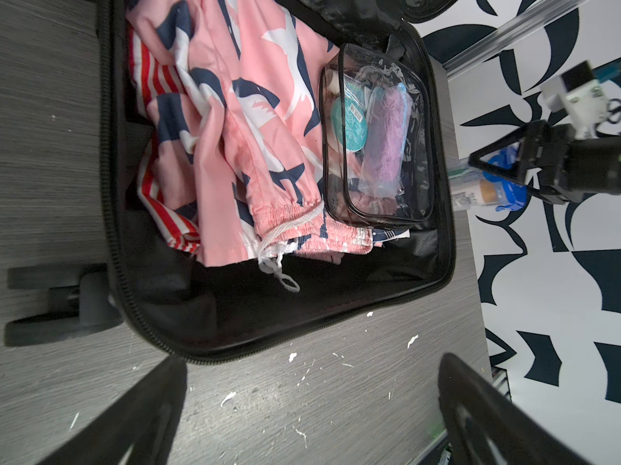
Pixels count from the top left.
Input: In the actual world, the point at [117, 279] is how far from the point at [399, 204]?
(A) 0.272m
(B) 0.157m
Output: A
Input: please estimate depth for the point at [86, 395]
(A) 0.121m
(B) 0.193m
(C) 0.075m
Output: B
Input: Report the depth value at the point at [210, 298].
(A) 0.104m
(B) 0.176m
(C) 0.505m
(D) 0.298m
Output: B
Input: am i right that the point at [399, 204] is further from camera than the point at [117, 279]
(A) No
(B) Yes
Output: B
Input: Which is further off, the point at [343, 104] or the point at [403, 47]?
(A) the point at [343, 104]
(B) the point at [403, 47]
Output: B
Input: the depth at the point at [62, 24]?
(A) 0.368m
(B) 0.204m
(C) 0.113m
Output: B
